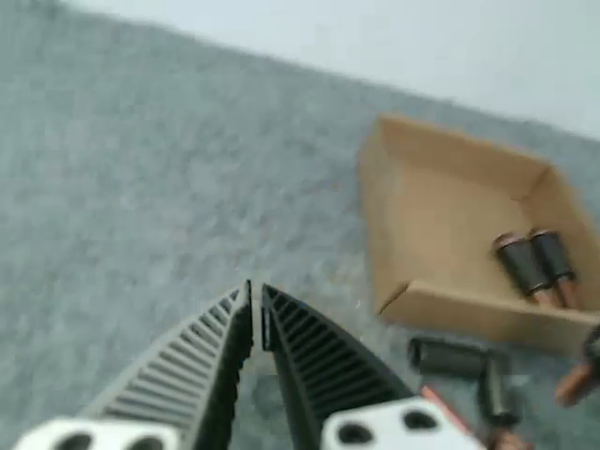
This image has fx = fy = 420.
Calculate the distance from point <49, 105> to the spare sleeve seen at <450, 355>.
29.4 cm
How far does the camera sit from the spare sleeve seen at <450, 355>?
21.6 cm
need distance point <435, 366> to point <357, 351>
13.9 cm
